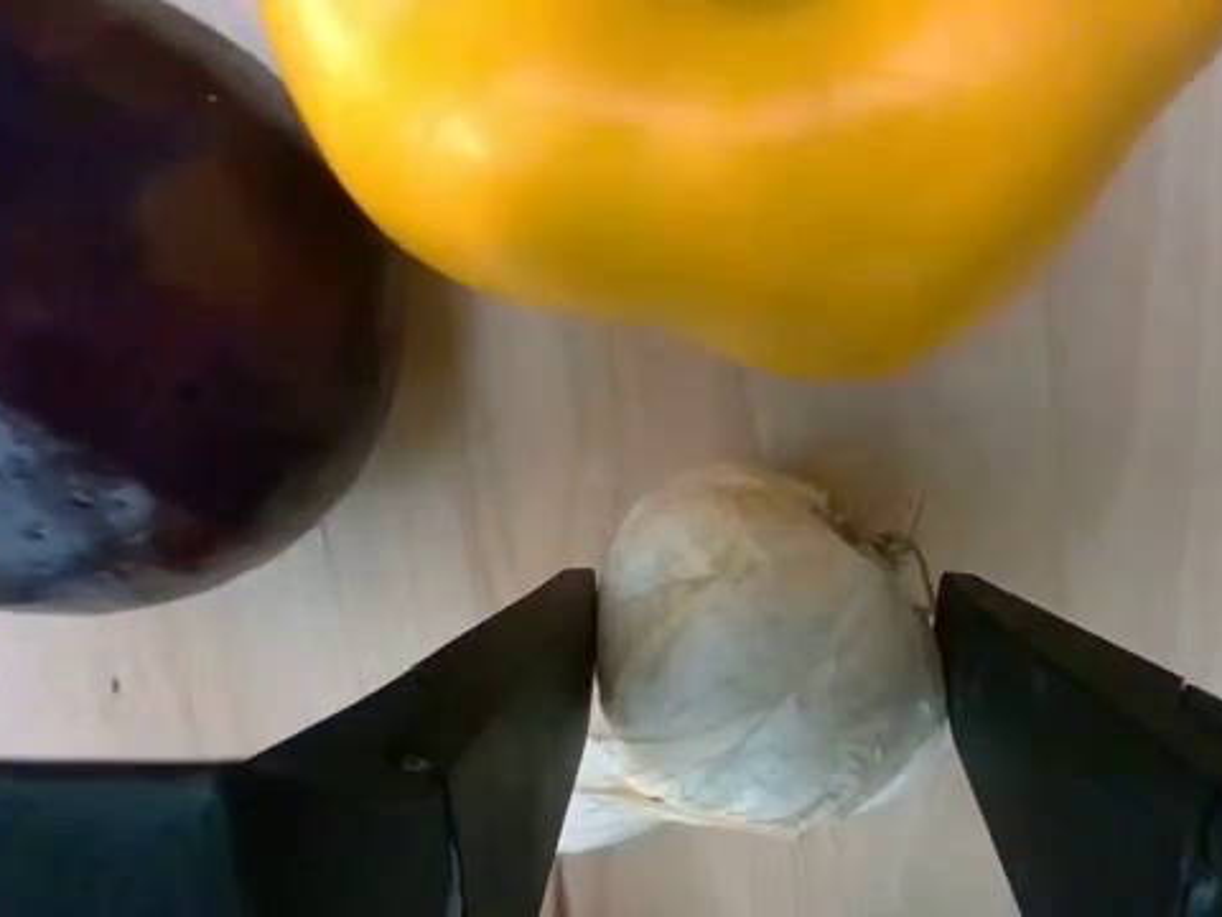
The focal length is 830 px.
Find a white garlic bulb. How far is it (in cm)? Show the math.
Pixel: (770, 678)
Edge pixels: (771, 475), (771, 831)
Size in the image = 831 − 475 = 356 px
Physical size ≈ 4.3 cm
Distance = focal length × physical size ÷ size in the image = 830 × 4.3 ÷ 356 = 10.0 cm
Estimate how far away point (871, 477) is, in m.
0.128
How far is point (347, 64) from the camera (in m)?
0.051
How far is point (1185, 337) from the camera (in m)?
0.127
